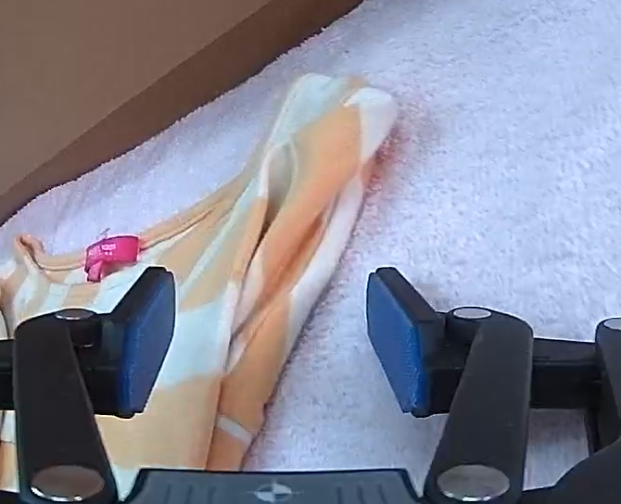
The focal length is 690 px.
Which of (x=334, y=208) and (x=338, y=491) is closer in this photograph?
(x=338, y=491)

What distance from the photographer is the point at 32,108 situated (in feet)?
1.255

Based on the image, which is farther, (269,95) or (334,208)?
(269,95)

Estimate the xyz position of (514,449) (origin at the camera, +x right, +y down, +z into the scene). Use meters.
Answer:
(0.021, 0.021, 0.068)

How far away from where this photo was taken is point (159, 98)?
36.6 cm

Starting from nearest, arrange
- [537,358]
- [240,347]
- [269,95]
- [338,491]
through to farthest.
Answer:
[338,491]
[537,358]
[240,347]
[269,95]

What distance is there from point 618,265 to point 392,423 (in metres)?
0.060

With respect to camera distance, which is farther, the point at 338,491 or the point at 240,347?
the point at 240,347

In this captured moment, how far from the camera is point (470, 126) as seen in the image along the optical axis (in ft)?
0.634

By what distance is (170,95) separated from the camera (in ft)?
1.191

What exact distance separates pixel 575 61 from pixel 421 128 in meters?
0.054

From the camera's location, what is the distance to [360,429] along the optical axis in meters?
0.158

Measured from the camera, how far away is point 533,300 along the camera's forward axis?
15.1 centimetres

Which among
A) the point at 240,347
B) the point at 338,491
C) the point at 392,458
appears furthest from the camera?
the point at 240,347

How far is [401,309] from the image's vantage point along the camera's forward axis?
4.97 inches

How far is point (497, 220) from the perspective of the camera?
0.170 meters

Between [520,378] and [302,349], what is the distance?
0.101 metres

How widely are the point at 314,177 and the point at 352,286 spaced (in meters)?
0.032

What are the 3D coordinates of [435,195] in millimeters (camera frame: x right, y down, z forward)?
(35, -15, 192)

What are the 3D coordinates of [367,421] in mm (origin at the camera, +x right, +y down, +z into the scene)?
(13, 40, 158)

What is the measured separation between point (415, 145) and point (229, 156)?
114 mm

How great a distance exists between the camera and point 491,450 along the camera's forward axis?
0.221ft

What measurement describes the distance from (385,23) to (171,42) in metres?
0.122
